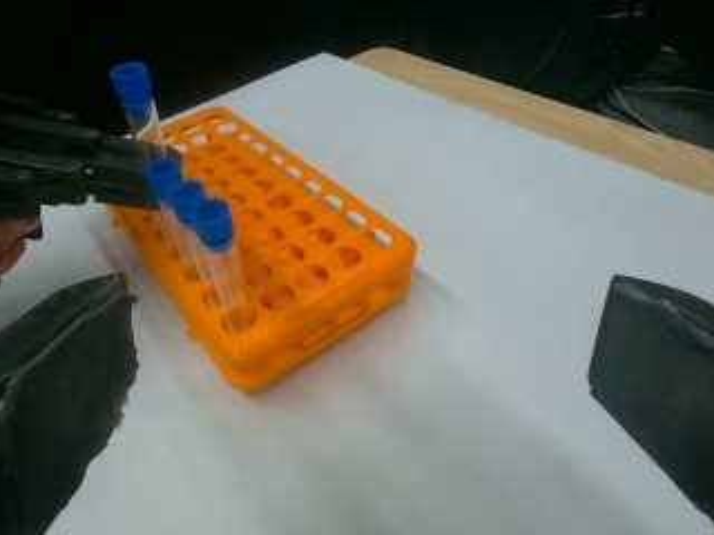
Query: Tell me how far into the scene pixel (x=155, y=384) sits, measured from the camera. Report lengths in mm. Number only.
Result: 268
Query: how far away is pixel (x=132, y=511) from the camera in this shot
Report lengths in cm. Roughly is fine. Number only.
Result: 22
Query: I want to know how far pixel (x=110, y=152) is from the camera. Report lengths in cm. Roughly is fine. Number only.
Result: 24
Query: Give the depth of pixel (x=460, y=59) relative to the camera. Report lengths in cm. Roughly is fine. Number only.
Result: 152
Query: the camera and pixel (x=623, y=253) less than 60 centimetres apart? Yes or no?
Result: yes
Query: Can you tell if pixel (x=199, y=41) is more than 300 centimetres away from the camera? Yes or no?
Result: no
